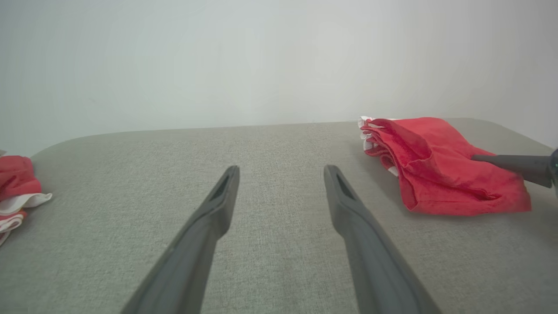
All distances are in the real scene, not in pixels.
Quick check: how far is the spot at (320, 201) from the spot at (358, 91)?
Roughly 0.480 metres in a straight line.
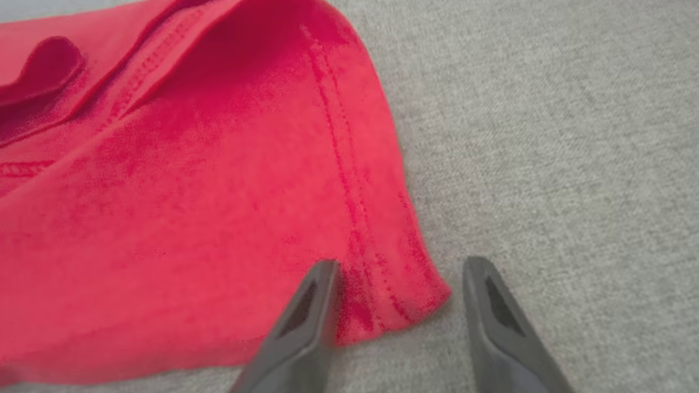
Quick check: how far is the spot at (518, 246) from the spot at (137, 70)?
Roughly 0.126 metres in a straight line.
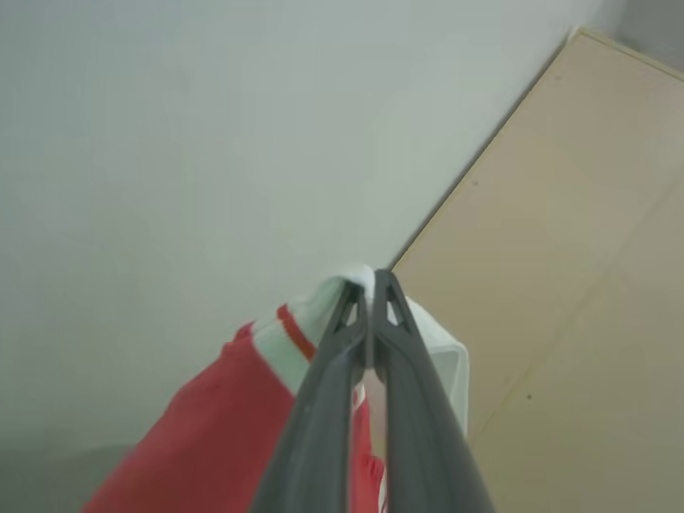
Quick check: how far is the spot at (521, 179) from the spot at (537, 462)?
Roughly 0.523 metres in a straight line.
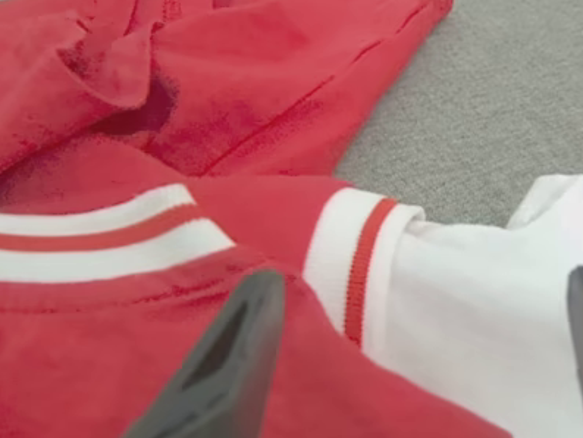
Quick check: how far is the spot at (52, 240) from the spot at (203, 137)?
Roughly 0.058 metres in a straight line.
